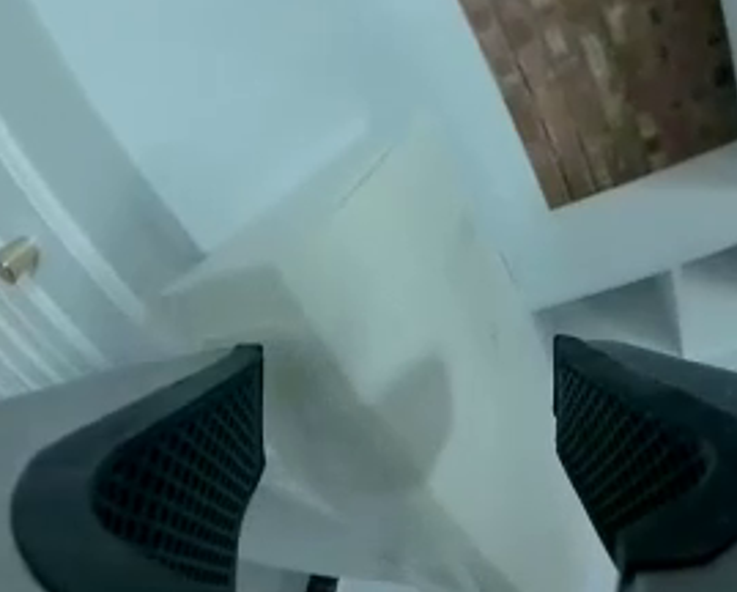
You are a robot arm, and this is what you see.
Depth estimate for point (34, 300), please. about 271 mm
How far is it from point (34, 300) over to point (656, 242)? about 759 mm
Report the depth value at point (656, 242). about 574 mm
